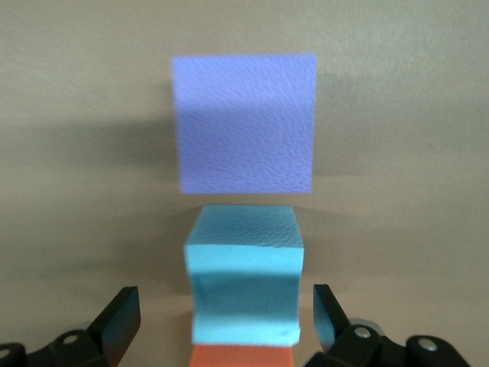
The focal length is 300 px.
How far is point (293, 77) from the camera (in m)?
0.12
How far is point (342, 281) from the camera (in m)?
0.21
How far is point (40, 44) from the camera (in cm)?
17.8
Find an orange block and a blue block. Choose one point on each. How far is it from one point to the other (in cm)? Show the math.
Orange block: pixel (206, 355), depth ≈ 18.5 cm
Blue block: pixel (243, 248), depth ≈ 14.6 cm
Difference in the image plane ≈ 8.0 cm
Depth difference = 18.5 - 14.6 = 3.9 cm
Total distance = √(difference in the image plane² + depth difference²) = √(8.0² + 3.9²) = 8.9 cm
